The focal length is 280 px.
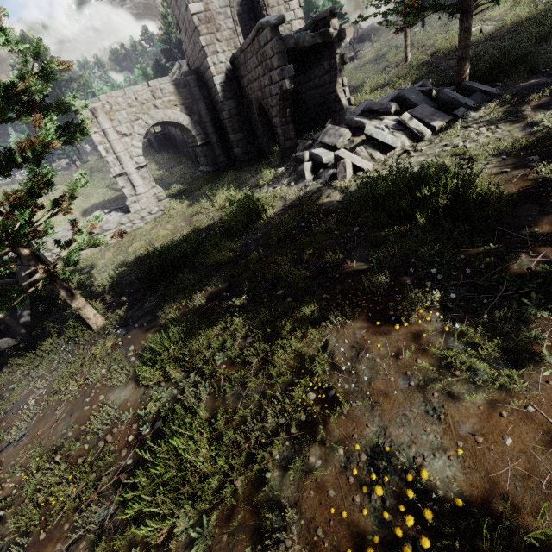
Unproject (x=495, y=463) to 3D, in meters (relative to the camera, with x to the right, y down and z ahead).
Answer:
(1.74, 1.49, 2.19)

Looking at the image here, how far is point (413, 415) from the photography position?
2.57 meters

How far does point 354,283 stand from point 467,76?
30.5 ft

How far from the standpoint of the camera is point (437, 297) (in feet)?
10.9

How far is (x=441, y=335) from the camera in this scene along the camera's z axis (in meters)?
3.06

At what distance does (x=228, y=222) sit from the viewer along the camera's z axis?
9.25 metres

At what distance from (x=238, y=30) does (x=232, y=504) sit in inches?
749

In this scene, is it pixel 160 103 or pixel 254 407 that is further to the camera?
pixel 160 103

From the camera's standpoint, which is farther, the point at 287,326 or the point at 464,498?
the point at 287,326

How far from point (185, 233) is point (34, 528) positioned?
9.08m

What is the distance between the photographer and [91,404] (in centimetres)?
493

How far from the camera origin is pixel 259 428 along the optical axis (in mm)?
3186

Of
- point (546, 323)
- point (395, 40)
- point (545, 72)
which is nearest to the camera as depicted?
point (546, 323)

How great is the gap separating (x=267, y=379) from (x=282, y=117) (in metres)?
12.0

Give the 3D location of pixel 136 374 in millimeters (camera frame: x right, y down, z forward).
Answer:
(-2512, 1781, 4977)

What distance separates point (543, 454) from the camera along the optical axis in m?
2.13

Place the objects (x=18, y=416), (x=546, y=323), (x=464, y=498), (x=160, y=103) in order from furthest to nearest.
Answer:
1. (x=160, y=103)
2. (x=18, y=416)
3. (x=546, y=323)
4. (x=464, y=498)

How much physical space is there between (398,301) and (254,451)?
2472mm

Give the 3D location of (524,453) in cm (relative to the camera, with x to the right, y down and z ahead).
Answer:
(196, 139, 217)

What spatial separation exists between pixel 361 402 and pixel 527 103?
8.62 m

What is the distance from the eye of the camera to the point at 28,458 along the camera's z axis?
4.61 meters

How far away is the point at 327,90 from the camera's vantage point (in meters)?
13.7

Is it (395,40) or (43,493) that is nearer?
(43,493)
